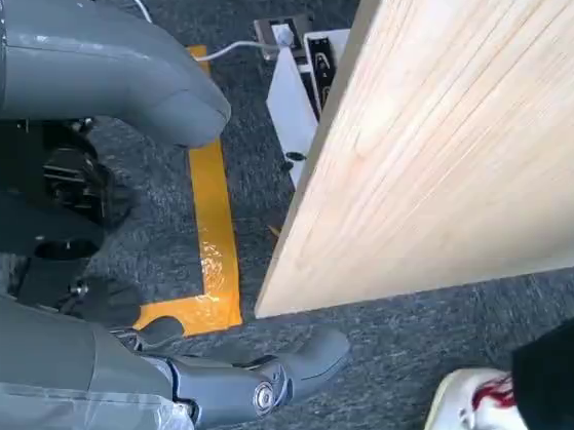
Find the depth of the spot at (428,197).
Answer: 39.0 cm.
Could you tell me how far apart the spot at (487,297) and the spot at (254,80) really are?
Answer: 61.7 cm.
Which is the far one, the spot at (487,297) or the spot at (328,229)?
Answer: The spot at (487,297).
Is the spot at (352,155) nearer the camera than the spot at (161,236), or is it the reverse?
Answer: The spot at (352,155).
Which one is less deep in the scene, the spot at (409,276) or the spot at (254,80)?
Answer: The spot at (409,276).
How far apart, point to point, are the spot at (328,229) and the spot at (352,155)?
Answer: 12.9 cm.
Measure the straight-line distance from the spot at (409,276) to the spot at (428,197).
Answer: 31.7 cm.
